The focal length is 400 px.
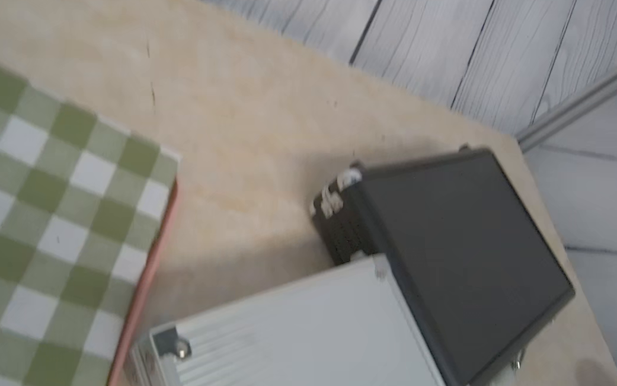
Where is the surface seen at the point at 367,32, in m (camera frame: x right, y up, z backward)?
(0.070, 0.192, -0.568)

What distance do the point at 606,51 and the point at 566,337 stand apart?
417 mm

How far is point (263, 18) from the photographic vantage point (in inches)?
19.74

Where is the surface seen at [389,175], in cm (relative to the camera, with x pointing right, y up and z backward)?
(7.2, 1.2, -39.3)

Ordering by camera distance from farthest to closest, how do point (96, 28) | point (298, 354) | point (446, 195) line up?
point (446, 195)
point (96, 28)
point (298, 354)

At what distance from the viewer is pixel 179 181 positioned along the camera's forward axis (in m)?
0.322

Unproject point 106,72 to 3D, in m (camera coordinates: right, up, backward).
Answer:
(-0.174, 0.095, -0.331)

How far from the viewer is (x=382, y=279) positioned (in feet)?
1.050

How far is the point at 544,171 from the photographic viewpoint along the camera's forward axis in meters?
0.817

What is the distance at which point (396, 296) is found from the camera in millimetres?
319

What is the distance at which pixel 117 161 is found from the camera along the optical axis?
0.274 meters

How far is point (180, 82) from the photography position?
0.379 meters

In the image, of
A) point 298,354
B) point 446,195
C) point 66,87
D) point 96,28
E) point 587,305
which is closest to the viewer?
point 298,354

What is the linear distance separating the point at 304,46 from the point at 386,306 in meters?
0.358

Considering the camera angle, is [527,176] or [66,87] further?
[527,176]

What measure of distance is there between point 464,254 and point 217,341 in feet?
0.910

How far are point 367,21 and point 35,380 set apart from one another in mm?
519

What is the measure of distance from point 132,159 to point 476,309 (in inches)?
12.46

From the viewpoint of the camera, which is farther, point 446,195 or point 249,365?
point 446,195

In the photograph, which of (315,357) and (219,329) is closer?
(219,329)

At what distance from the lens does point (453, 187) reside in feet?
1.494

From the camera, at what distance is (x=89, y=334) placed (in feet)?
0.692

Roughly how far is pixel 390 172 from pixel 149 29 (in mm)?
266
